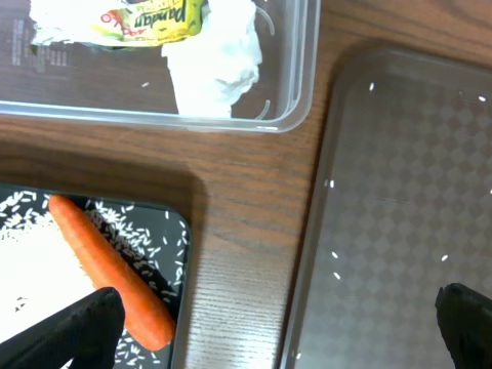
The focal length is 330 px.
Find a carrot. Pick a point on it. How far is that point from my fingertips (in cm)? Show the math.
Where the fingertips would meet: at (278, 302), depth ≈ 9.5 cm
Carrot: at (148, 323), depth ≈ 24.6 cm
Ahead = object depth - fingertip depth = 24.6 - 9.5 = 15.1 cm
Right of the fingertips ≈ -9.8 cm
Down from the fingertips ≈ 6.9 cm
Straight-line distance = √(ahead² + right² + down²) = √(15.1² + (-9.8)² + 6.9²) = 19.3 cm
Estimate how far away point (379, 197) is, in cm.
28.4
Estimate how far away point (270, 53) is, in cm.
27.4
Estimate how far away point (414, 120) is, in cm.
28.5
